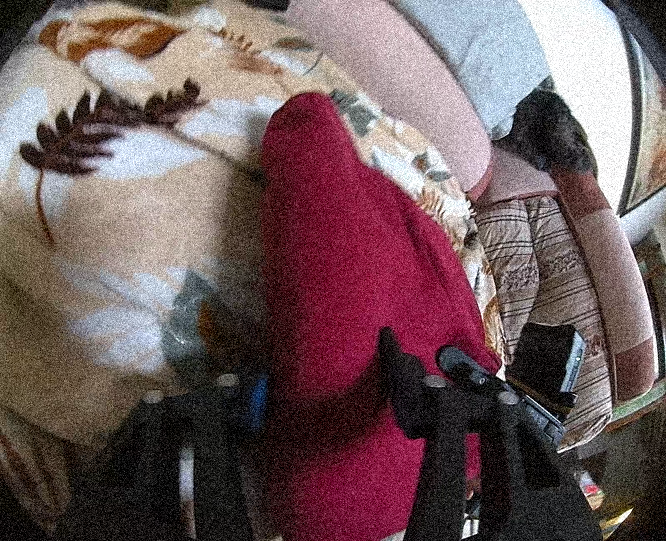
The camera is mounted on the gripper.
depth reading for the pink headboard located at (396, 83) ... 34.2 centimeters.
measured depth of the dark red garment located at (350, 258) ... 10.9 centimeters.
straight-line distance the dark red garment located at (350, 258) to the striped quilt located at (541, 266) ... 72.2 centimeters.
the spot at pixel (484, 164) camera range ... 54.0 centimeters.
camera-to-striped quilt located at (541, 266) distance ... 53.4 centimeters.
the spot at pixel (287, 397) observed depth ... 8.7 centimeters.
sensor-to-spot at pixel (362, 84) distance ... 33.3 centimeters.
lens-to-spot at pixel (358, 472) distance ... 7.9 centimeters.
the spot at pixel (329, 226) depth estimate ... 11.0 centimeters.
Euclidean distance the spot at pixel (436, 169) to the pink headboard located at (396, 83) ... 20.5 centimeters.
